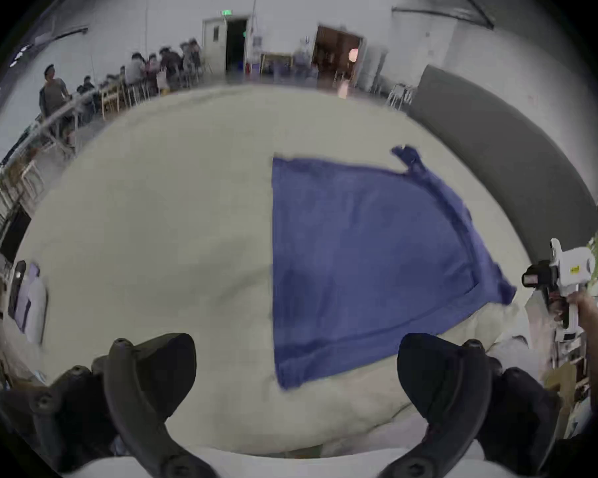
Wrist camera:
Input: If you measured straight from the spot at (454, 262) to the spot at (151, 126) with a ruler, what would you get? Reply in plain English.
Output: The distance separating the spot at (454, 262) and the spot at (151, 126) is roughly 975 mm.
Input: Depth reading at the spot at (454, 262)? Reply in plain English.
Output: From where the picture was taken, the spot at (454, 262) is about 290 mm away.
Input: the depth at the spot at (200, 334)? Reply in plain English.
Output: From the viewpoint of this photo, the spot at (200, 334) is 179 mm away.
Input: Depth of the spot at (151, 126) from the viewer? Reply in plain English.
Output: Looking through the camera, the spot at (151, 126) is about 468 mm away.
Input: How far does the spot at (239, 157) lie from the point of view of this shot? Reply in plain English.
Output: The distance from the camera to the spot at (239, 157) is 375 mm.
